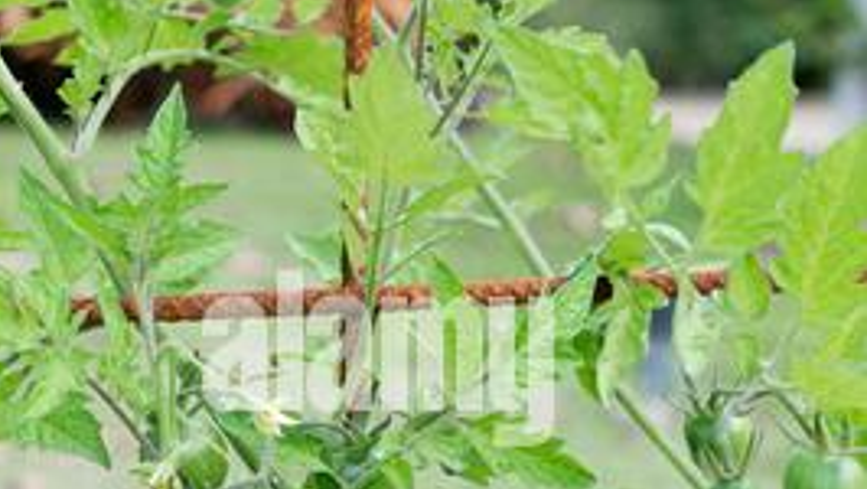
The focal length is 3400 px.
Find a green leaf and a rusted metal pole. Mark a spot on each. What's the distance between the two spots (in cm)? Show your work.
Green leaf: at (748, 158), depth: about 85.9 cm
Rusted metal pole: at (386, 301), depth: about 94.1 cm
Offset in the image plane: about 9.7 cm
Depth offset = 94.1 - 85.9 = 8.2 cm
Total distance = sqrt(offset in the image plane^2 + depth offset^2) = sqrt(9.7^2 + 8.2^2) = 12.7 cm
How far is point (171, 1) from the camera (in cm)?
94.0
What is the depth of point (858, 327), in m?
0.855
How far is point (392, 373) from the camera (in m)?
0.911
